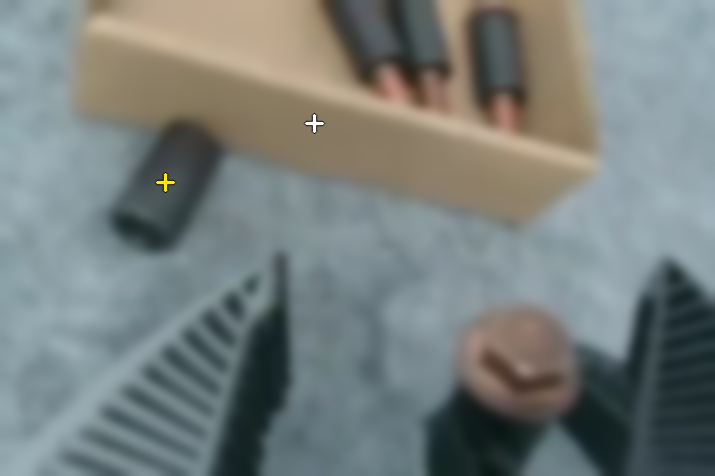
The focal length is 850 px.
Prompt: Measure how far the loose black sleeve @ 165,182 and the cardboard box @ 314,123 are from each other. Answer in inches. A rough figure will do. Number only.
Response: 2

